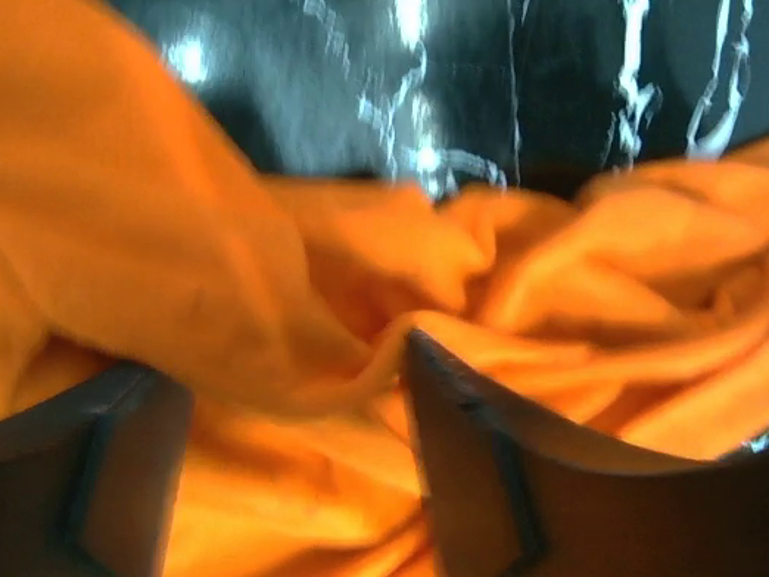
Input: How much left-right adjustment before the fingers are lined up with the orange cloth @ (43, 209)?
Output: 1.9 in to the left.
